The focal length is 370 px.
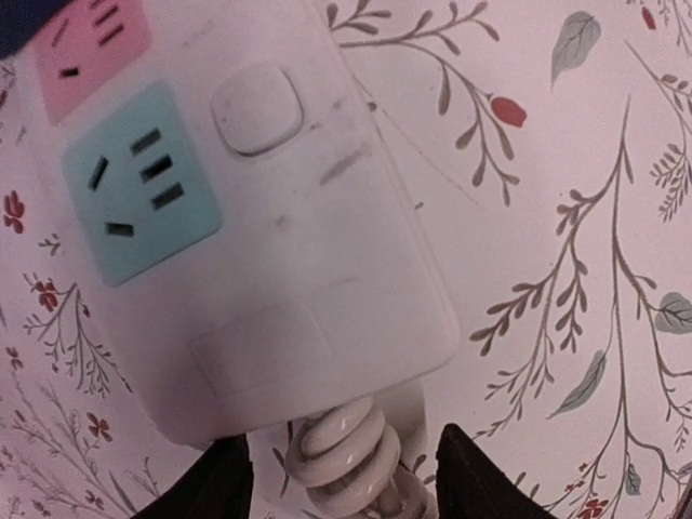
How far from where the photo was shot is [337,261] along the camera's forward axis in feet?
0.218

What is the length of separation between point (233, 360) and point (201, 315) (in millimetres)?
11

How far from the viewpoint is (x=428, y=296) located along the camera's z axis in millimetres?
67

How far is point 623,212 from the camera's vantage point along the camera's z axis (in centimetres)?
8.8

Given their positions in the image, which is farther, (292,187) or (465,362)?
(465,362)

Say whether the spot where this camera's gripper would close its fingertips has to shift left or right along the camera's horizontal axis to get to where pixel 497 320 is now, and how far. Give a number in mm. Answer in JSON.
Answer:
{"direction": "right", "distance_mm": 44}

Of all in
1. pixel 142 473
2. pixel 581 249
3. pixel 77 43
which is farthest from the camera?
pixel 142 473

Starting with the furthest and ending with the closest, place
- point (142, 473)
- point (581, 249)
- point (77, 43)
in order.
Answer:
point (142, 473), point (581, 249), point (77, 43)

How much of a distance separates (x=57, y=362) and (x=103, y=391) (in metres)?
0.025

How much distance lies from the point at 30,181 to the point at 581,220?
18.4 centimetres

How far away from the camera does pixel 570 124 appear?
0.281 ft

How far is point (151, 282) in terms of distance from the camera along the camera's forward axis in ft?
0.227

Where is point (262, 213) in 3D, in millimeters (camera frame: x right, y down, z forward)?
(-15, -7, 65)

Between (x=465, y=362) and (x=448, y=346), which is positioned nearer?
(x=448, y=346)

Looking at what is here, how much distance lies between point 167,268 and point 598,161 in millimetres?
114

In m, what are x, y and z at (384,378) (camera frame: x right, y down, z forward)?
(0.008, 0.024, 0.068)

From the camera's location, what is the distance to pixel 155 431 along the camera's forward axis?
0.115 m

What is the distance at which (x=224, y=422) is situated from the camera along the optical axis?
2.84 inches

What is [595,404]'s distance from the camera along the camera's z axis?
10.0 centimetres

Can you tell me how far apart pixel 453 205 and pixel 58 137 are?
100 mm

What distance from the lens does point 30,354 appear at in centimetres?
11.5

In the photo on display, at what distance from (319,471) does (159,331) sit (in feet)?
0.170

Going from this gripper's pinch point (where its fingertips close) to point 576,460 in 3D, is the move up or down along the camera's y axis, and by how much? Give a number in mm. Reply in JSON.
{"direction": "down", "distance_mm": 25}

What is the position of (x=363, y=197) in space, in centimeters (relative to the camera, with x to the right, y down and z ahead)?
(0.4, -1.0, 6.4)

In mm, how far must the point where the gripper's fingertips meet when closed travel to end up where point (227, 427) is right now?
36

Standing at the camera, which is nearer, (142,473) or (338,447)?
(338,447)

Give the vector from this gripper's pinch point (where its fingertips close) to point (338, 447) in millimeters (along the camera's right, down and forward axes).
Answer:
(-1, -4, -9)
